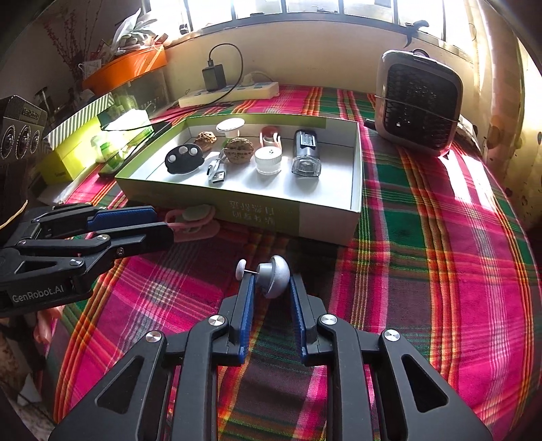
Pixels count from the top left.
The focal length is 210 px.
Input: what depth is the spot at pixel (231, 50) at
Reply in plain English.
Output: The range from the camera to the spot at pixel (231, 50) is 40.4 cm.
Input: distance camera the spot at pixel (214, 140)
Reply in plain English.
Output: The camera sees the spot at pixel (214, 140) at a depth of 24.2 cm.
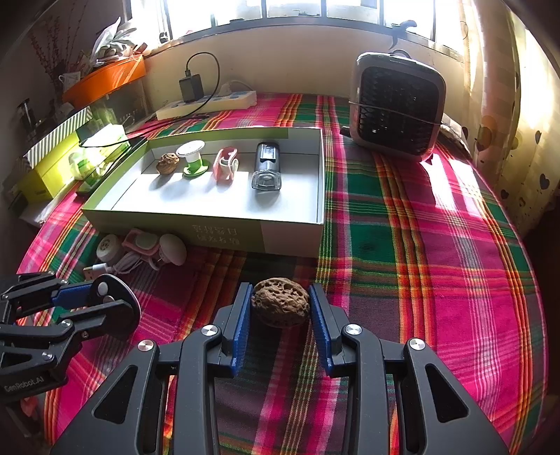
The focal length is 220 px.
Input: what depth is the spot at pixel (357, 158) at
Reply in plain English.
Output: The range from the camera to the spot at pixel (357, 158) is 23.8 cm.
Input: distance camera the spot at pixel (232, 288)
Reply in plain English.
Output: The camera sees the spot at pixel (232, 288) at a depth of 14.0 cm.
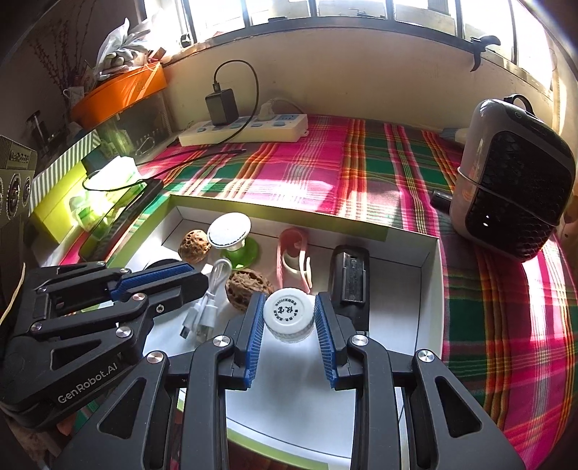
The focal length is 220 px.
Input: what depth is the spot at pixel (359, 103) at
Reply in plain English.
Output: The range from the camera to the spot at pixel (359, 103) is 35.1 cm.
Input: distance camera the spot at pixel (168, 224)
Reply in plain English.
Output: The camera sees the spot at pixel (168, 224) at a depth of 20.5 cm.
